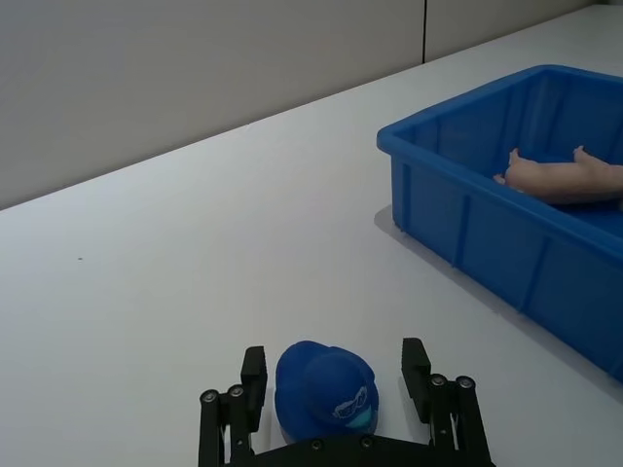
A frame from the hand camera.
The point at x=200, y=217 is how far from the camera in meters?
Approximately 0.321 meters

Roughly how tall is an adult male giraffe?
About 5 to 5.5 metres

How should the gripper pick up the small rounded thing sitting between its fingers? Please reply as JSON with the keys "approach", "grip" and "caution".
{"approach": "Keep it centred between the two fingers and move in slowly", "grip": "Close both fingers evenly on its sides with light force", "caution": "Avoid squeezing hard, and check that it is held steadily before lifting"}

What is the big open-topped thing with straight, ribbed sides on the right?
A plastic bin

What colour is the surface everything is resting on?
White

